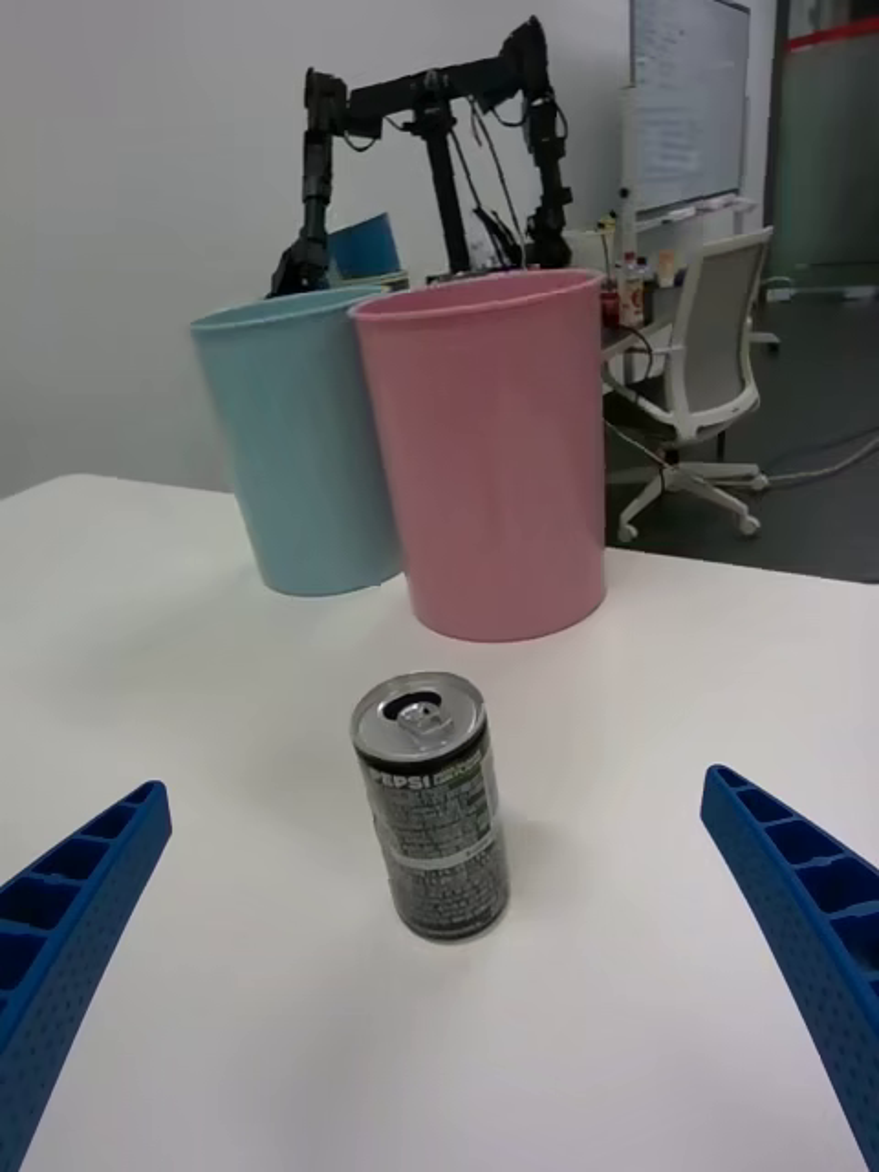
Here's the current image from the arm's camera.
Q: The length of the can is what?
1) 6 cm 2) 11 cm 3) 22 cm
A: 2) 11 cm
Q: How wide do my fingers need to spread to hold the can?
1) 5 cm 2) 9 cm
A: 1) 5 cm
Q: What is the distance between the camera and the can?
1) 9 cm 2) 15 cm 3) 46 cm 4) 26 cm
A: 4) 26 cm
